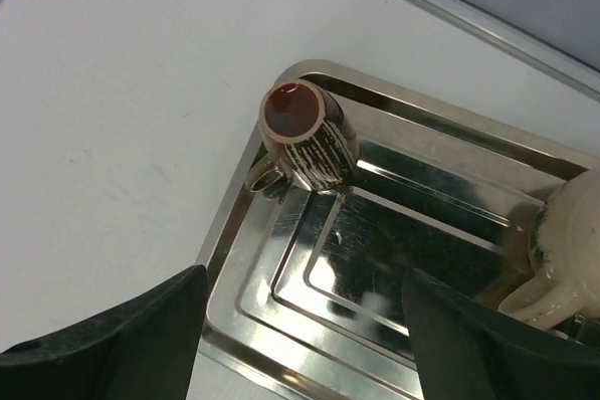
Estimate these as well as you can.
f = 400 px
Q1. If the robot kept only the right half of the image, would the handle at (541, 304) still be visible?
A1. yes

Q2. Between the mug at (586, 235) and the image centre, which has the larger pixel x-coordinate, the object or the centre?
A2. the object

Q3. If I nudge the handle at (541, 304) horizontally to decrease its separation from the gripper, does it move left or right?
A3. left

